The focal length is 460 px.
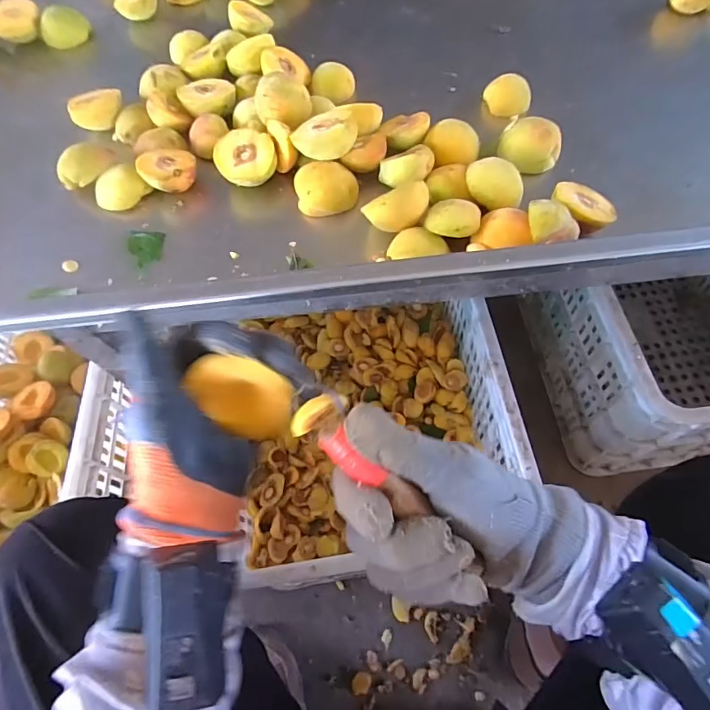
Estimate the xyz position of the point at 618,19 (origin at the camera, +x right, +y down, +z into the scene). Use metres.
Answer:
(0.350, -0.446, 0.597)

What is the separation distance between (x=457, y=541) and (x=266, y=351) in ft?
0.474

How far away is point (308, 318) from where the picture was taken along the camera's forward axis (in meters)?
0.741

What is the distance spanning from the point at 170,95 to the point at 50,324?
32.9 centimetres

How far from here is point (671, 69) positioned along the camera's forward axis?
0.547m

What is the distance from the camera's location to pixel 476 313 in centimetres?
56.0

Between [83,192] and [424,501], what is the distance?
1.643ft

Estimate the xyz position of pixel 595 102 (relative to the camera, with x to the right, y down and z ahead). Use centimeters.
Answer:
(27.8, -29.3, 52.4)

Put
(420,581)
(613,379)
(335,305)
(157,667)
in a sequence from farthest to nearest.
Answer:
(613,379)
(335,305)
(420,581)
(157,667)

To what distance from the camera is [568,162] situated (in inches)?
19.45

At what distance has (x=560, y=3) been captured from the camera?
24.32 inches

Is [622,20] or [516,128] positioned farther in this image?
[622,20]

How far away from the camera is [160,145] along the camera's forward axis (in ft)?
1.687

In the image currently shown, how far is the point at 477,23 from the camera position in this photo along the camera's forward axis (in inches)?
23.87

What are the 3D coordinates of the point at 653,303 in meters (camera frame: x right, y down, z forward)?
(0.525, -0.092, 0.798)

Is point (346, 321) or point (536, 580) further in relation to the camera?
point (346, 321)

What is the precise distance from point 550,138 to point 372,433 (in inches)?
15.59

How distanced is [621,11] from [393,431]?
705 millimetres

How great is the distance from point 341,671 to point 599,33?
2.978 feet

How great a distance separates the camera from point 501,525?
23.7 cm

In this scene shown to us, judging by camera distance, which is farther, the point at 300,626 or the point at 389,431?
the point at 300,626

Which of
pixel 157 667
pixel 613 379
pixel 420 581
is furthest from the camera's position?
pixel 613 379

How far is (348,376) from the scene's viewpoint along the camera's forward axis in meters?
0.716
